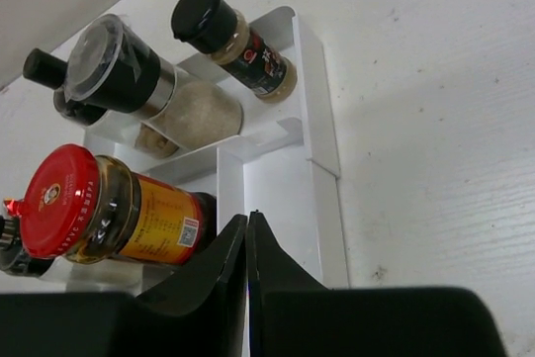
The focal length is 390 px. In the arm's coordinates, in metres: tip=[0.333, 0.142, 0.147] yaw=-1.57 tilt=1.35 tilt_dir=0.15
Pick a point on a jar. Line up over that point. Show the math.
Jar: at (206, 22)
Where the gripper would land: (372, 269)
Gap right in the image ≈ -0.045 m
Gap up in the image ≈ 0.142 m
Image right, in the arm's axes = (cos(yaw), sin(yaw)) = (cos(-1.57), sin(-1.57)) = (0.001, -1.000)
Image up, in the arm's axes = (-sin(yaw), cos(yaw)) = (1.000, 0.001)
Move = gap right * image right + gap up * image up = -0.045 * (0.001, -1.000) + 0.142 * (1.000, 0.001) = (0.142, 0.045) m
Goal = tip + move = (0.333, 0.142) + (0.142, 0.045) = (0.475, 0.187) m
Distance to move = sqrt(0.142^2 + 0.045^2) = 0.149 m
Lined up before the move (within 0.02 m)? 0.149 >= 0.02, so no
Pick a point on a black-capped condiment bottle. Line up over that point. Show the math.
Black-capped condiment bottle: at (44, 68)
Where the gripper would land: (372, 269)
Gap right in the image ≈ -0.175 m
Gap up in the image ≈ 0.146 m
Image right, in the arm's axes = (cos(yaw), sin(yaw)) = (cos(-1.57), sin(-1.57)) = (0.001, -1.000)
Image up, in the arm's axes = (-sin(yaw), cos(yaw)) = (1.000, 0.001)
Move = gap right * image right + gap up * image up = -0.175 * (0.001, -1.000) + 0.146 * (1.000, 0.001) = (0.146, 0.175) m
Goal = tip + move = (0.333, 0.142) + (0.146, 0.175) = (0.479, 0.317) m
Distance to move = sqrt(0.146^2 + 0.175^2) = 0.228 m
Lined up before the move (within 0.02 m)? 0.228 >= 0.02, so no
